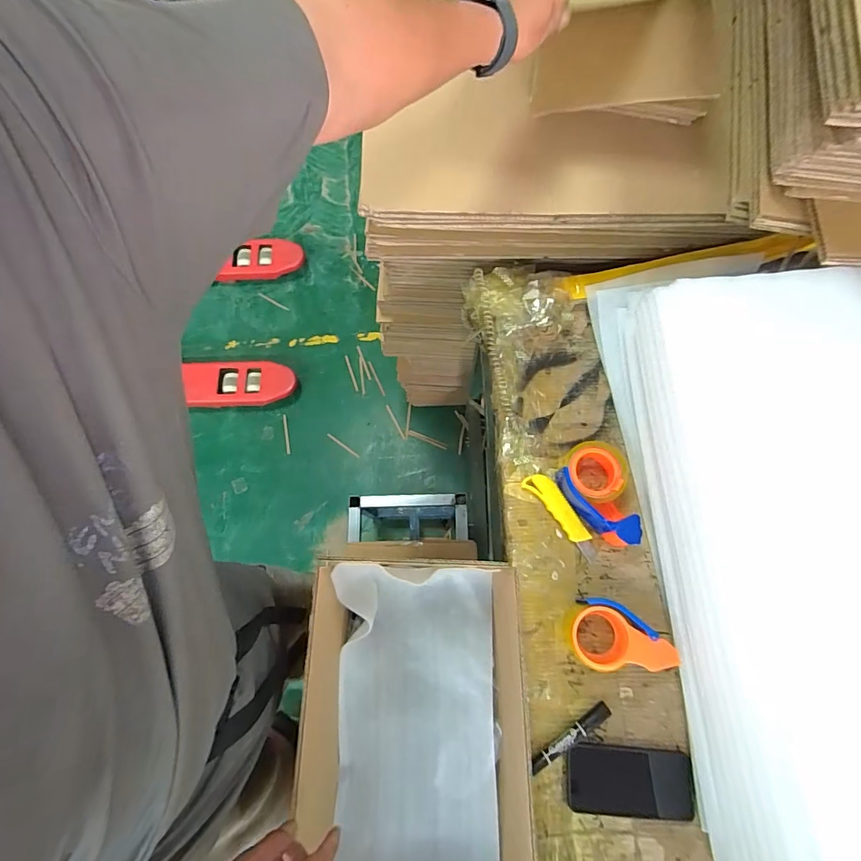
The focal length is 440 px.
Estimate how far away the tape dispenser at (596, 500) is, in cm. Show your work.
Edges: (576, 446), (626, 547)
Physical size across the view ≈ 17.3 cm
Size in pixels = sqrt((626 - 576)^2 + (547 - 446)^2) = 113 px
Depth = focal length * physical size / size in pixels = 440 * 17.3 / 113 = 67.4 cm
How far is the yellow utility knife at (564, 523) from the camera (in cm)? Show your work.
Edges: (525, 477), (596, 555)
Physical size across the view ≈ 16.5 cm
Size in pixels = sqrt((596 - 525)^2 + (555 - 477)^2) = 105 px
Depth = focal length * physical size / size in pixels = 440 * 16.5 / 105 = 69.1 cm
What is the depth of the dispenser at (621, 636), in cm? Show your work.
Edges: (571, 646), (674, 646)
Physical size across the view ≈ 14.7 cm
Size in pixels = 674 - 571 = 103 px
Depth = focal length * physical size / size in pixels = 440 * 14.7 / 103 = 62.8 cm
